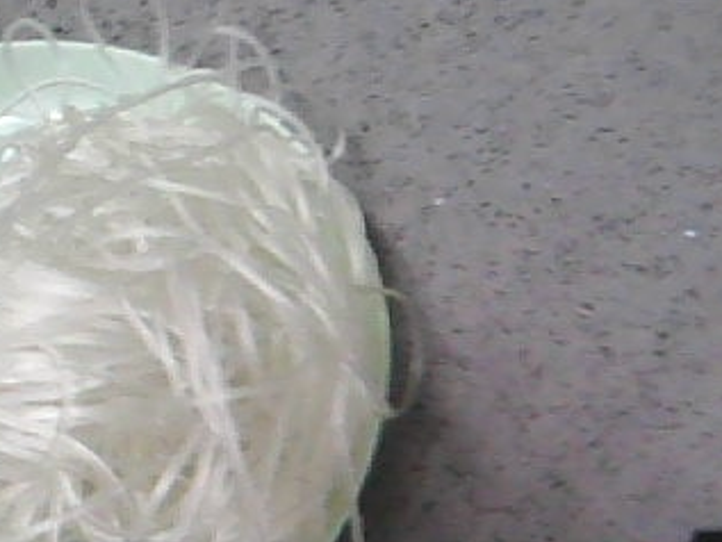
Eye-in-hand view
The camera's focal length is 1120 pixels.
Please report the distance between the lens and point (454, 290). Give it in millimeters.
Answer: approx. 305 mm
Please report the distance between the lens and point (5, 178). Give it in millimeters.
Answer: approx. 313 mm
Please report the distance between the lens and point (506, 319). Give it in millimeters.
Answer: approx. 303 mm
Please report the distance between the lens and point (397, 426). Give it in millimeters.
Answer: approx. 288 mm
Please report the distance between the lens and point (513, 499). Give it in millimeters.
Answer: approx. 284 mm
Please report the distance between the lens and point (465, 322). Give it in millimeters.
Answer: approx. 302 mm
